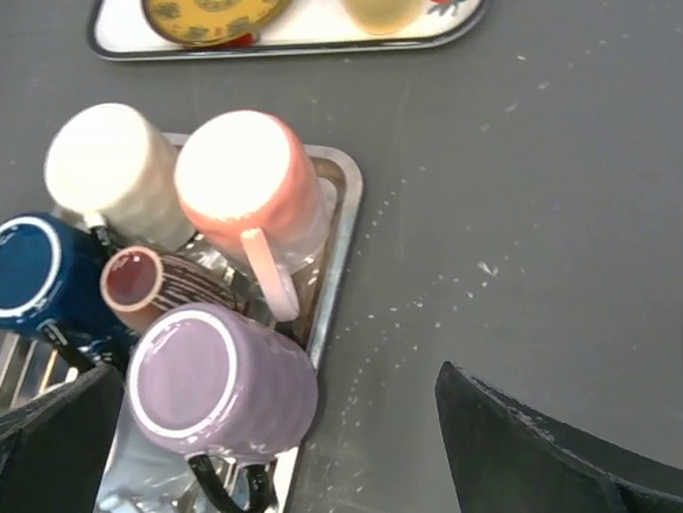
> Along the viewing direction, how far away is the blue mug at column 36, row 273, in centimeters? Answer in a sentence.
Looking through the camera, the blue mug at column 36, row 273 is about 34.6 centimeters away.
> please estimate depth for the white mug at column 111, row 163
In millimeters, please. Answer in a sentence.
Relative to the camera, the white mug at column 111, row 163 sits at a depth of 351 millimeters.
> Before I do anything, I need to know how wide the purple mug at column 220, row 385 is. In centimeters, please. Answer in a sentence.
The purple mug at column 220, row 385 is approximately 11.2 centimeters in width.
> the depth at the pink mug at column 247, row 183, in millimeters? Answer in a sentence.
Along the camera's viewing axis, the pink mug at column 247, row 183 is 312 millimeters out.
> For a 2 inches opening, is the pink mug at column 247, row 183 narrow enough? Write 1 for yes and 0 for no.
0
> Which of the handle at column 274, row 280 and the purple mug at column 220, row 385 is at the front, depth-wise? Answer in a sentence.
Between the handle at column 274, row 280 and the purple mug at column 220, row 385, the lens is nearest to the purple mug.
